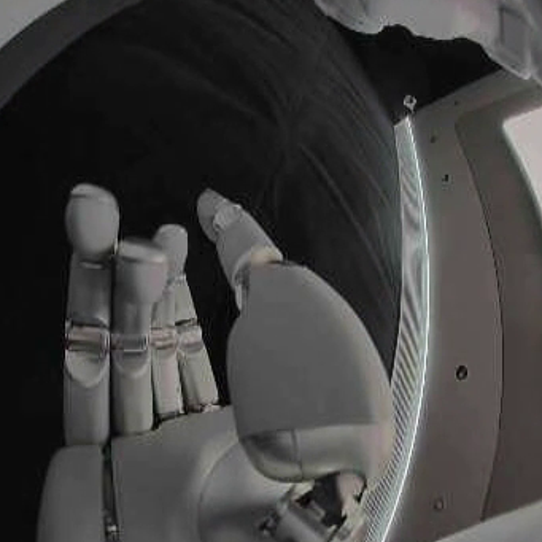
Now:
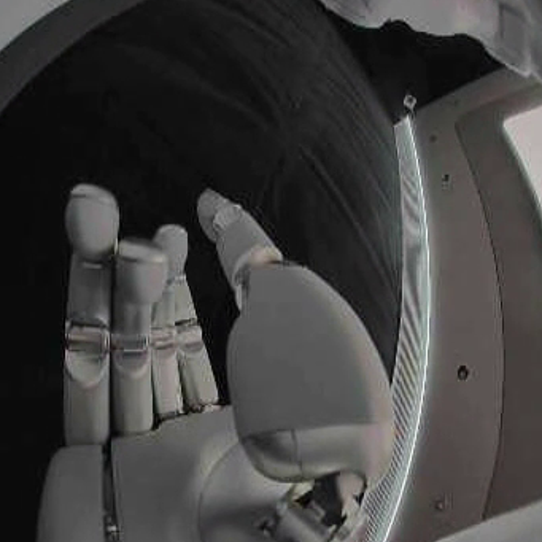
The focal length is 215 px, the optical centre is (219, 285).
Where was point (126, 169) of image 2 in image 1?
[126, 168]
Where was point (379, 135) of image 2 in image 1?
[378, 136]
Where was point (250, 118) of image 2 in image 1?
[250, 118]
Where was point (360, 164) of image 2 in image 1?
[359, 164]
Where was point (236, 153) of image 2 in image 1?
[236, 153]
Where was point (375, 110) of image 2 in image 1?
[375, 110]
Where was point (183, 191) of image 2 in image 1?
[183, 191]
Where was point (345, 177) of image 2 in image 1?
[345, 177]
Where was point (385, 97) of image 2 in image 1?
[385, 98]
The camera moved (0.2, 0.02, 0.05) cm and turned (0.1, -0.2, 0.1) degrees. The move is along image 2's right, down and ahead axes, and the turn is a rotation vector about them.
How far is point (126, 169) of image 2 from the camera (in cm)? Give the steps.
Match in image 1: (126, 168)
Lens distortion: too large to triangulate
Estimated depth ≈ 54.2 cm
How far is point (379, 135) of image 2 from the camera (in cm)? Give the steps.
Match in image 1: (378, 136)
Lens distortion: too large to triangulate
Estimated depth ≈ 144.6 cm
